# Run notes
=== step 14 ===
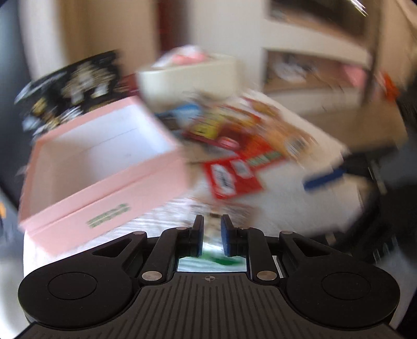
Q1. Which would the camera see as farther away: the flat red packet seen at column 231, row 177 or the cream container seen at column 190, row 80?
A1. The cream container.

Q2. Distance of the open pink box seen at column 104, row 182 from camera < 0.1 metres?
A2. No.

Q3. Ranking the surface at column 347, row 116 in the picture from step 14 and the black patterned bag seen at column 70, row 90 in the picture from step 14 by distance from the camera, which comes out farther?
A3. The surface at column 347, row 116 in the picture from step 14.

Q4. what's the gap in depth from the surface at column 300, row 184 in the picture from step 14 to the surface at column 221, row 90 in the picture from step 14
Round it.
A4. 0.16 metres.

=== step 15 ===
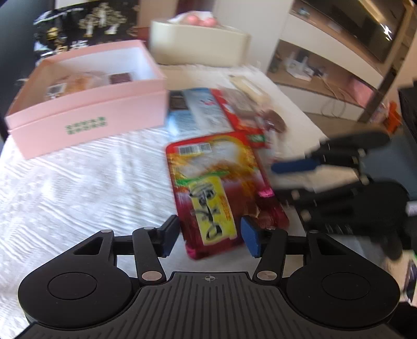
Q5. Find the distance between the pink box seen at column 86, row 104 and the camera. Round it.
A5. 0.16 metres.

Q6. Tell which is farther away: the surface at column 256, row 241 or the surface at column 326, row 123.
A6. The surface at column 326, row 123.

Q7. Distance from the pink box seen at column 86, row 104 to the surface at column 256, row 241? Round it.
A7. 0.20 metres.

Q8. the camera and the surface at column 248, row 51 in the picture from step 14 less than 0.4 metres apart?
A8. No.

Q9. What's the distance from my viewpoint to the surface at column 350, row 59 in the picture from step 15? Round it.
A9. 1.13 metres.

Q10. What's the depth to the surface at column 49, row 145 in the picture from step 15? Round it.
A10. 0.17 metres.

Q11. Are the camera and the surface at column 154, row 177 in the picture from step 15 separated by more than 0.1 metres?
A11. Yes.

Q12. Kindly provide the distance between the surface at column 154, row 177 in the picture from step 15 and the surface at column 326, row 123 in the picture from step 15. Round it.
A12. 1.84 metres.

